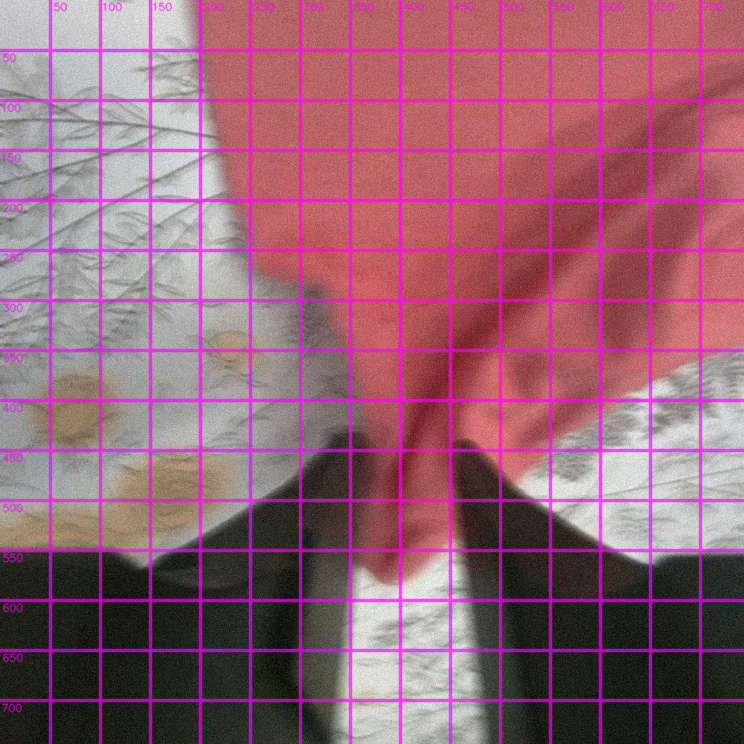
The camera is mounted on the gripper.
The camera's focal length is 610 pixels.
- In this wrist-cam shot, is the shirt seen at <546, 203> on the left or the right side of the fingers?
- Right, no doubt.
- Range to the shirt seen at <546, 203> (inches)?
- Somewhere near 7.4 in.
